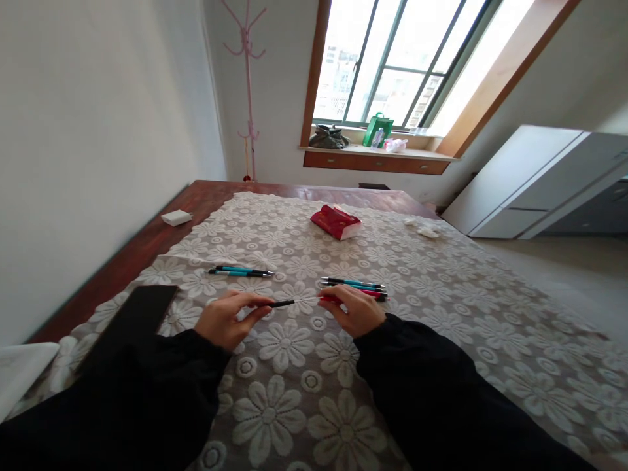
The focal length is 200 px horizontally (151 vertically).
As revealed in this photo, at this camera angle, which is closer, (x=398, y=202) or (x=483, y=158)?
(x=398, y=202)

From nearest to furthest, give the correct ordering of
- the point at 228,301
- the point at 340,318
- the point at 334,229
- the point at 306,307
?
the point at 228,301 → the point at 340,318 → the point at 306,307 → the point at 334,229

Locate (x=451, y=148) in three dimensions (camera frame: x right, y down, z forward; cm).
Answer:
(123.3, -102.8, 190.7)

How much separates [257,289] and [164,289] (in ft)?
0.571

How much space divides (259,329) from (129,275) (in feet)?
1.021

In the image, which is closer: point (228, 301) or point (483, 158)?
point (228, 301)

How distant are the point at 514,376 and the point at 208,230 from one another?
707 mm

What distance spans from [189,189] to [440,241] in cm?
90.9

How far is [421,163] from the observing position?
76.96 inches

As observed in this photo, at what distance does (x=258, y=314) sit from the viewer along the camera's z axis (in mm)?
313

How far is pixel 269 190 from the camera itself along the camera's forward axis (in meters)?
0.832

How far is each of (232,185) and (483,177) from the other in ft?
6.989

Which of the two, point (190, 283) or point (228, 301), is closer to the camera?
point (228, 301)

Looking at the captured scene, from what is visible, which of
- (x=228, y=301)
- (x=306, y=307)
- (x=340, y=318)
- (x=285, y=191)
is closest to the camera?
(x=228, y=301)

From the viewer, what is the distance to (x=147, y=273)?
400 millimetres

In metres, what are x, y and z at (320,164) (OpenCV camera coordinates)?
(0.051, -0.838, 1.806)

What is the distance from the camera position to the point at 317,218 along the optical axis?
626mm

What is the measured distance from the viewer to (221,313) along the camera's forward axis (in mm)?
273

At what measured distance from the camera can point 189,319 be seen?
33.4 cm

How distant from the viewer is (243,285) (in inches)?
16.05

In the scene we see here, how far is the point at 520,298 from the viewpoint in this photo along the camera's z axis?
1.606 feet

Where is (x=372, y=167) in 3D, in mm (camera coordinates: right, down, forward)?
(522, -808, 1857)

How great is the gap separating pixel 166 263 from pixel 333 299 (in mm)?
371
